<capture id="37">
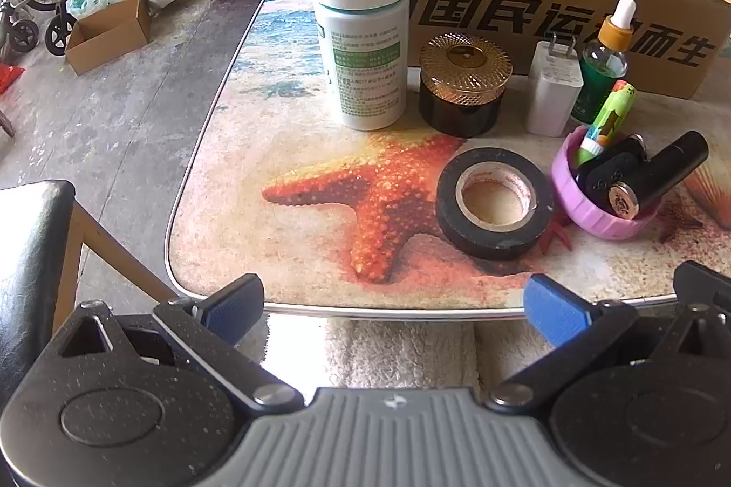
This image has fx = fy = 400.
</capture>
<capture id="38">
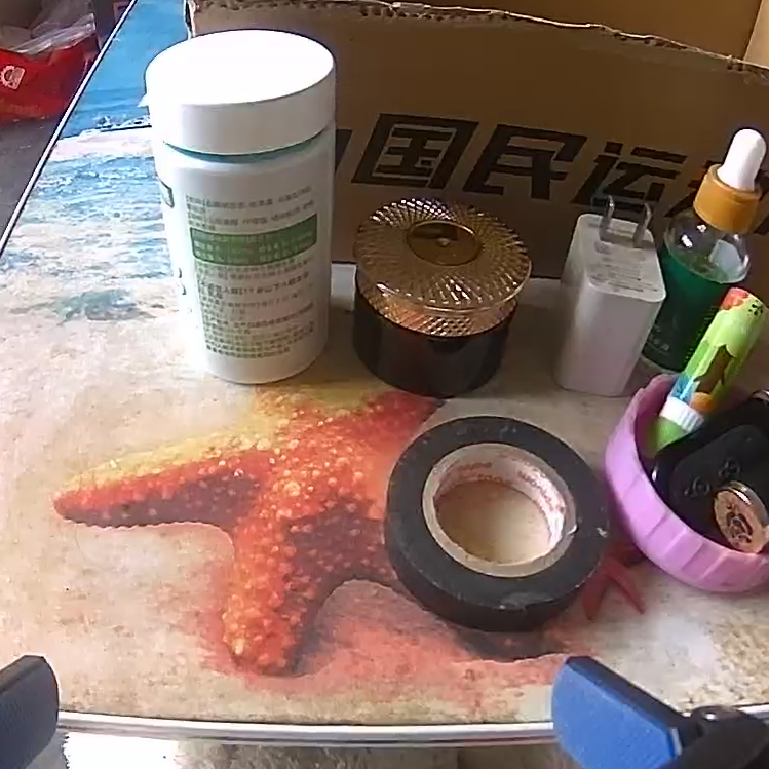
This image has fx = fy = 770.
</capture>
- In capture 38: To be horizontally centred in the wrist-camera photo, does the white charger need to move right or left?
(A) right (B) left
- (B)
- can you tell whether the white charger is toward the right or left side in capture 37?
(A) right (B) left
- (A)
